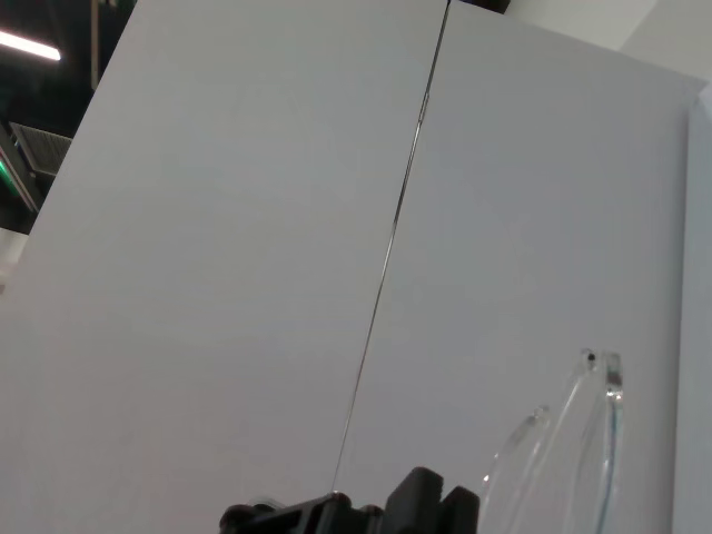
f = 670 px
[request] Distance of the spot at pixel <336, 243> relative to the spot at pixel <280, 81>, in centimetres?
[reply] 22.1
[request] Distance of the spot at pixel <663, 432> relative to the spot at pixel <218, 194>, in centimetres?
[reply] 57.2
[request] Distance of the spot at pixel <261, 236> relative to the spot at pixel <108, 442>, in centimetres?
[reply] 26.4
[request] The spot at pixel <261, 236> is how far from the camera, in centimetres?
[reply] 76.0
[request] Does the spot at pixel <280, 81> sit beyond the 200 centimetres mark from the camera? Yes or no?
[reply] No.
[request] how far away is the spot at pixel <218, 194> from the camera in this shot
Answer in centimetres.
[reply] 76.9
